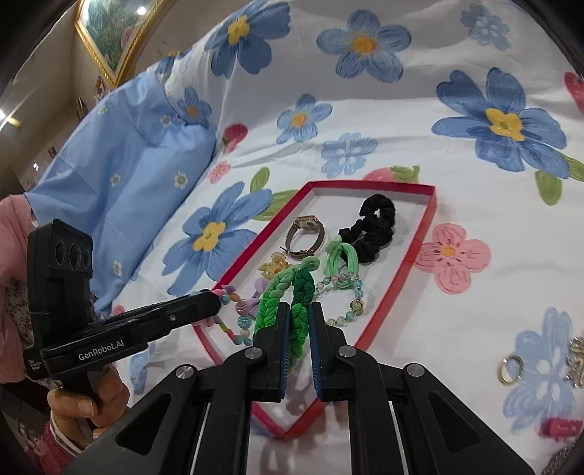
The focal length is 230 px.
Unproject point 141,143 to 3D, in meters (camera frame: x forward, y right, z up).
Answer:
(0.603, -0.565, 0.392)

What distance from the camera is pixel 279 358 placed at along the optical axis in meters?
0.079

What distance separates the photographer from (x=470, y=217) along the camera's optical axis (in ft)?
0.621

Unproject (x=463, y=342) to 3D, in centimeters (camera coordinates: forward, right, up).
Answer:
(13.2, 13.3, -7.3)

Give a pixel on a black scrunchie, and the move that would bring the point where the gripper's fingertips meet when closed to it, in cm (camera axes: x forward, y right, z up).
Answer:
[372, 227], offset (11.0, 8.2, 6.3)

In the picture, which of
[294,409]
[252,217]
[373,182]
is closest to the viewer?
[294,409]

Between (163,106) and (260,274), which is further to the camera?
(163,106)

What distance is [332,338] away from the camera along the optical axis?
91 mm

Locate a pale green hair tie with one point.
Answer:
(341, 255)

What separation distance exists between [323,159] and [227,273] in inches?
10.47

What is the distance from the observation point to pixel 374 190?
0.281m

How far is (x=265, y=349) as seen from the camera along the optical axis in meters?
0.085

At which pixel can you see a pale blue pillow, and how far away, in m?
(120,190), 0.568 m

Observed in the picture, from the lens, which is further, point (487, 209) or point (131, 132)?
point (131, 132)

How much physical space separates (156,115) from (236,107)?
377 mm

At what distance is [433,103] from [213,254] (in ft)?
1.627

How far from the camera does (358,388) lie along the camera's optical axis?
61mm

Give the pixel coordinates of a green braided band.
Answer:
(280,291)

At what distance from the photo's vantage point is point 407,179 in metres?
0.262

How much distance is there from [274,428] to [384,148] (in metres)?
0.390

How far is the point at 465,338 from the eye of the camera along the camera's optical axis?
0.133m

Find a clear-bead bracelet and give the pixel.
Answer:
[345, 296]
